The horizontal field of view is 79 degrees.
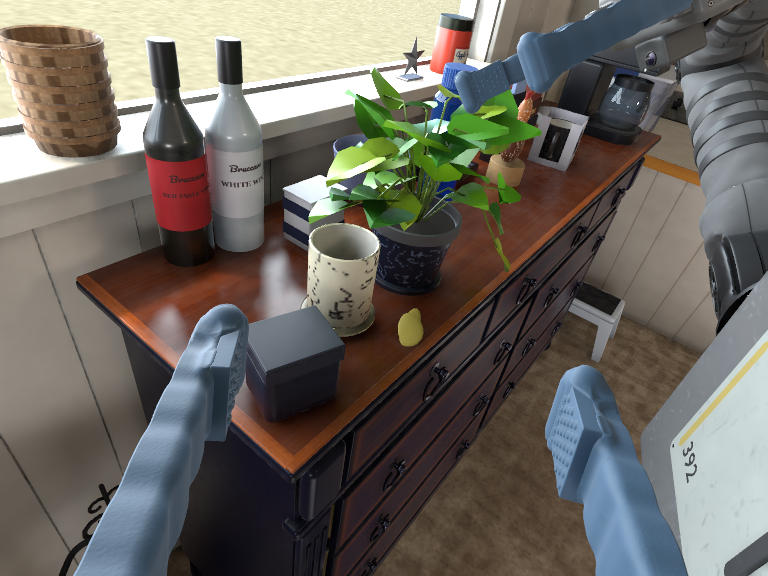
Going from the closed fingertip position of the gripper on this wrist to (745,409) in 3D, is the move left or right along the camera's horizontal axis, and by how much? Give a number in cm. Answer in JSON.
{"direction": "right", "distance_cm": 25.9}

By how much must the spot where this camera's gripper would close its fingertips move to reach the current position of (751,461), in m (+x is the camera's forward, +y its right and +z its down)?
(0.143, 0.242, 0.085)

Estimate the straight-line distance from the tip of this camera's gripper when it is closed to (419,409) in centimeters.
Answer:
64.2

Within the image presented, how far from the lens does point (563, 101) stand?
1.462 metres

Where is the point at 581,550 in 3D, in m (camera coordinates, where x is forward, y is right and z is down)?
(1.462, 0.615, 0.818)

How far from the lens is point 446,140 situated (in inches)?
21.81

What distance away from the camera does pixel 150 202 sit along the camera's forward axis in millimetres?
764

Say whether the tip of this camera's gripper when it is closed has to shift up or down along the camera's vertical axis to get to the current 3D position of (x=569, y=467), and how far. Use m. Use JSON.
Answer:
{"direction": "down", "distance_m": 0.021}

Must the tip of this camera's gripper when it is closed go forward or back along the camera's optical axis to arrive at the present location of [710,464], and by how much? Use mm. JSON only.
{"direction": "forward", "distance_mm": 189}

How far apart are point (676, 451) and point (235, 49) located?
643 millimetres

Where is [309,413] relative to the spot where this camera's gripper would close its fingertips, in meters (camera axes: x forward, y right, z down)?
(0.333, -0.087, 0.104)

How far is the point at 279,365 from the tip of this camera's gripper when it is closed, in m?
0.291

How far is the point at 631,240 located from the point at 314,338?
2059 mm

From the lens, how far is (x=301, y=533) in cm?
60.6

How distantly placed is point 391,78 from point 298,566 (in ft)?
3.341

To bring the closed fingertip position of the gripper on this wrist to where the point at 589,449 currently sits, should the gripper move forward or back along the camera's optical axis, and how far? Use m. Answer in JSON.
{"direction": "back", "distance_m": 0.038}

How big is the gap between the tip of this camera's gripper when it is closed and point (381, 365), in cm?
40.7

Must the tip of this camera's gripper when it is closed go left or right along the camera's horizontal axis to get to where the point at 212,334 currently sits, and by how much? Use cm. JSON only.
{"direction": "left", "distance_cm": 6.2}

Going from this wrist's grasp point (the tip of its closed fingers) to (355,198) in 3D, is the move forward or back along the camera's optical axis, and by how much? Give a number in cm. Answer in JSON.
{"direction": "forward", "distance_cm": 30.9}

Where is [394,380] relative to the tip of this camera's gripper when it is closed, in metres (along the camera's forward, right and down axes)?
(0.388, 0.006, 0.079)
